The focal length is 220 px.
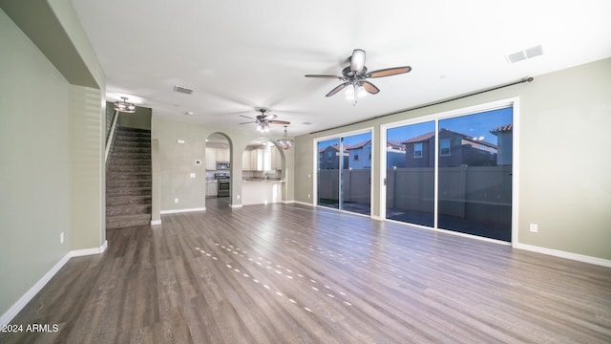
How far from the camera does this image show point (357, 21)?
221 centimetres

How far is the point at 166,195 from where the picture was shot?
6.48 metres

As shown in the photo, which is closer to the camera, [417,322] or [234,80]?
[417,322]

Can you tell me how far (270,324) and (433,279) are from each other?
197 cm

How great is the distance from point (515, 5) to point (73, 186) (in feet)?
18.3

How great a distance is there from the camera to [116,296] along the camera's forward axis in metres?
2.15

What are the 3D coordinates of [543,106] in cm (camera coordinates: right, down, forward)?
(375, -103, 343)

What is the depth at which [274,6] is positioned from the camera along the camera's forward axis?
203cm

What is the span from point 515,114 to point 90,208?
22.6 ft

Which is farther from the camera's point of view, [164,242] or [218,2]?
[164,242]

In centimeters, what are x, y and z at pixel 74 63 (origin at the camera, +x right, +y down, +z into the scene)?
(-262, -123, 247)

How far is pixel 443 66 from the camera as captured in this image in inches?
123

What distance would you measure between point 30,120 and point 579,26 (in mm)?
5663

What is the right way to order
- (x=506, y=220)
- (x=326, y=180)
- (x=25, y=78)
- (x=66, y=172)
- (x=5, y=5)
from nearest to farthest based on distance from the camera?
(x=5, y=5), (x=25, y=78), (x=66, y=172), (x=506, y=220), (x=326, y=180)

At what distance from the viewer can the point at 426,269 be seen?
9.27 ft

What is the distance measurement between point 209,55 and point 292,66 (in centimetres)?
112

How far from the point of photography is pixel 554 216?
3342 millimetres

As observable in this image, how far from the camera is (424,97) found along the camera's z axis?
442 cm

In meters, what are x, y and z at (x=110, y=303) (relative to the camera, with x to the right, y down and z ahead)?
(-1.83, 1.23, 2.04)

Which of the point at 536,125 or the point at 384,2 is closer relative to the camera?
the point at 384,2

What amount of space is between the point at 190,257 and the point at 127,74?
3036 mm

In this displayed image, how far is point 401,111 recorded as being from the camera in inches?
210

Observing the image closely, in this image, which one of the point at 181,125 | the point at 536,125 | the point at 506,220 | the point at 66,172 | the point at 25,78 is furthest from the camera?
the point at 181,125
